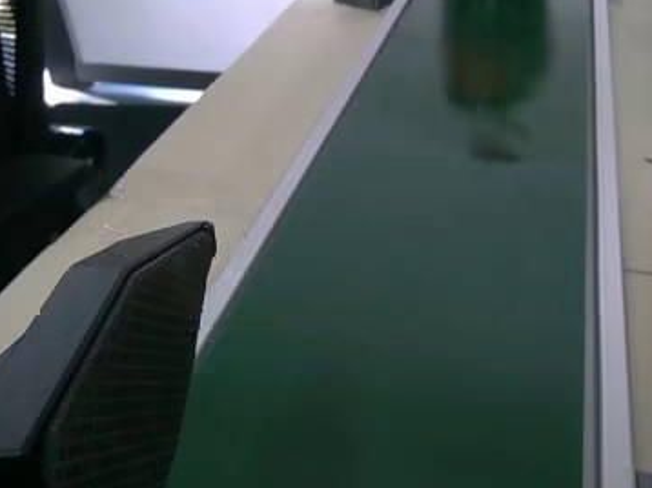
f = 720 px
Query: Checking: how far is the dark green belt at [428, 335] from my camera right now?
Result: 15.7 cm
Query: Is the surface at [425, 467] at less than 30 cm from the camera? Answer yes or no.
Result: Yes
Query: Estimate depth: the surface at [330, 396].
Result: 14.6 cm
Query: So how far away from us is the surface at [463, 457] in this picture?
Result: 13.3 cm
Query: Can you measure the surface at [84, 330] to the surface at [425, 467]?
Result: 8.1 cm
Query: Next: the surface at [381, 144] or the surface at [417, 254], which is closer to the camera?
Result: The surface at [417, 254]
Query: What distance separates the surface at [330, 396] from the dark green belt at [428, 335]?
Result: 2.6 cm
